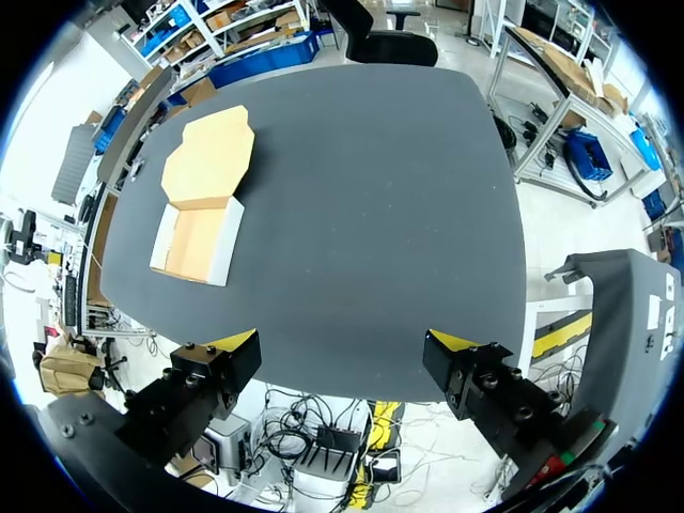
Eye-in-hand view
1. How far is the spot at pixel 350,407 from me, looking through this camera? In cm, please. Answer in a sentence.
The camera sees the spot at pixel 350,407 at a depth of 84.7 centimeters.
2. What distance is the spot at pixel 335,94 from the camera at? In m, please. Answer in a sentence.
The spot at pixel 335,94 lies at roughly 0.392 meters from the camera.
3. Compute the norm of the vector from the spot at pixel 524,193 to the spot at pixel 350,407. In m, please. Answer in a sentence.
The spot at pixel 524,193 and the spot at pixel 350,407 sit about 1.460 meters from each other.
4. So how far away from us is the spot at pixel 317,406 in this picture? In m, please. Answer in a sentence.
Relative to the camera, the spot at pixel 317,406 sits at a depth of 0.853 meters.
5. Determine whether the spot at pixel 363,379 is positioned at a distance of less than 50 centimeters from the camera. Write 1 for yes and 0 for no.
1
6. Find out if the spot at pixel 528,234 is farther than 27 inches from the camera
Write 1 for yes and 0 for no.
1
